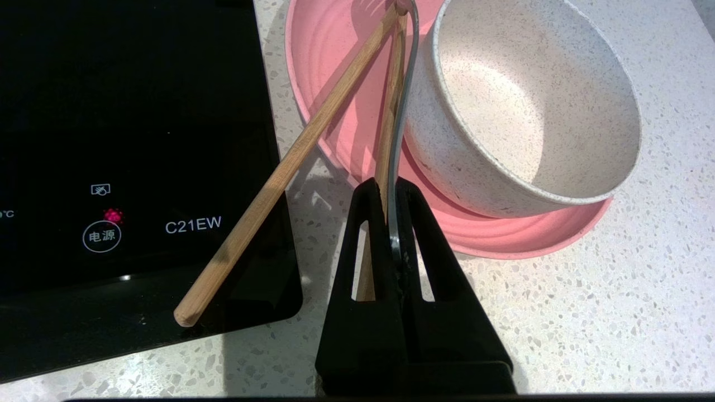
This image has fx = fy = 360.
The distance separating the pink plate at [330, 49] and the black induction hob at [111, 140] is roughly 11.1 cm.
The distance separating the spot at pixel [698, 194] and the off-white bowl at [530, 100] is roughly 15.6 cm.
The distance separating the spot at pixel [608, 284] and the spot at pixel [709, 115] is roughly 19.4 cm.
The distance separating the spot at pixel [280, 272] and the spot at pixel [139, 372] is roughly 6.4 cm.
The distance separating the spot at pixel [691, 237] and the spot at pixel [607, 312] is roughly 9.8 cm.
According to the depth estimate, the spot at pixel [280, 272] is 15.7 cm from the camera.
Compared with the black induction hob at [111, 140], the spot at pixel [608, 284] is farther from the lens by 5.7 cm.
